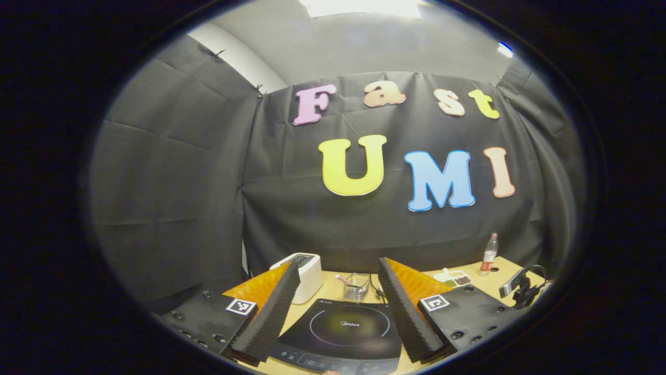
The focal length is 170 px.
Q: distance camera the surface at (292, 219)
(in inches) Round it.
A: 35 in.
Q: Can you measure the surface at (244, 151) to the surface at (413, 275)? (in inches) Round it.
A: 45 in.
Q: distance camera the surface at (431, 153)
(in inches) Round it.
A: 29 in.
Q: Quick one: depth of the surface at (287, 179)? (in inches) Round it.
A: 36 in.
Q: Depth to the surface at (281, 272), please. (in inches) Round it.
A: 5 in.
